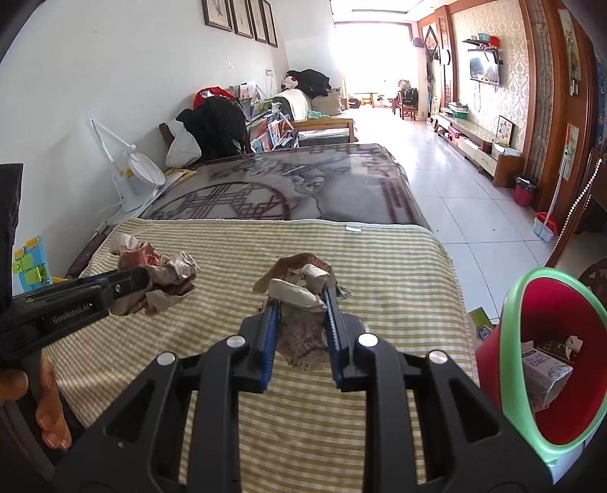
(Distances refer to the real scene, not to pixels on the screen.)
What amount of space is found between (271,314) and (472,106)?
3.834 meters

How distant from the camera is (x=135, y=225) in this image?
513 millimetres

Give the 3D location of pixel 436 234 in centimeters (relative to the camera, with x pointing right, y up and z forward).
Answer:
(90.4, 2.3, 139.4)

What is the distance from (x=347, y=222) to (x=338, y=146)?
1.381 feet

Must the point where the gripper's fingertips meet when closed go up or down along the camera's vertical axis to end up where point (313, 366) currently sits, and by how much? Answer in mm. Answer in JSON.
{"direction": "down", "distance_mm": 29}

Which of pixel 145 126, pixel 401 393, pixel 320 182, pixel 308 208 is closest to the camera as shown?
pixel 401 393

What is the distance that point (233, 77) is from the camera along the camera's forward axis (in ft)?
4.691

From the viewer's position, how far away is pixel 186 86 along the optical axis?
0.945m

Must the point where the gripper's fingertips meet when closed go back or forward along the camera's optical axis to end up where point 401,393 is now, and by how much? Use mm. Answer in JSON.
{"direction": "back", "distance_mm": 80}

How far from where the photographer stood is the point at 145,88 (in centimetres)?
67.8

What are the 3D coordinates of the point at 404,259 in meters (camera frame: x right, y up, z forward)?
(0.142, -0.031, 0.302)

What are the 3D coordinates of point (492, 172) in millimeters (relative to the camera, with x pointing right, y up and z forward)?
(1993, 685, 1759)

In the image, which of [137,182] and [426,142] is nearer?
[137,182]

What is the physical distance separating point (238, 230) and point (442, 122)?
3797 mm

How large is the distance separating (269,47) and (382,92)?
293.7cm

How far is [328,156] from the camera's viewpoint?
25.56 inches

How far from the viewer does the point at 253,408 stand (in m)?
0.179

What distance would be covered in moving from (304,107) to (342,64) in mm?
1405

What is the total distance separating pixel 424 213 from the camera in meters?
1.594

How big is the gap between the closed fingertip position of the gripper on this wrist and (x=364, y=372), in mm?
68

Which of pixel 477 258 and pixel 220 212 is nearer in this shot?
pixel 220 212

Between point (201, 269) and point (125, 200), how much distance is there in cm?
51.7

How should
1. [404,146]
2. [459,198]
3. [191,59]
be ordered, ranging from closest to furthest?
[191,59]
[459,198]
[404,146]

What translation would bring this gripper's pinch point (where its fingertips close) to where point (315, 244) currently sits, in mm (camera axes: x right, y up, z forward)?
(19, 26, 226)

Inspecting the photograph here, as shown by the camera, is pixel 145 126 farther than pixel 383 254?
Yes

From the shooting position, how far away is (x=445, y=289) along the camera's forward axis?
25.1cm

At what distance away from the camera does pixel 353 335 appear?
8.0 centimetres
